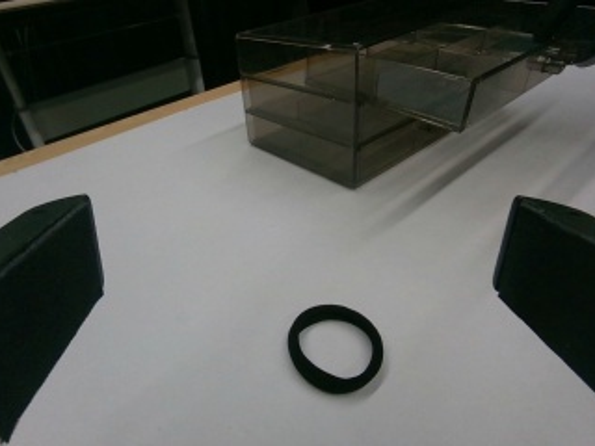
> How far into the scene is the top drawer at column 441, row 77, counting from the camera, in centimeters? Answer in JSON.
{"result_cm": 23.2}
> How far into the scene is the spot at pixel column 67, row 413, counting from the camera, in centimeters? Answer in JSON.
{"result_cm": 17.7}
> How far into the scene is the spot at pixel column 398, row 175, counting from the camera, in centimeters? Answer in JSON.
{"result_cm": 33.5}
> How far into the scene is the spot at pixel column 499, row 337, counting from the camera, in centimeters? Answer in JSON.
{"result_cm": 20.3}
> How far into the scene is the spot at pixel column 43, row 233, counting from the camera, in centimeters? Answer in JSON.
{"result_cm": 6.9}
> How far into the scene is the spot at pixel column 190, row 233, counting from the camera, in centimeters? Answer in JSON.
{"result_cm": 28.7}
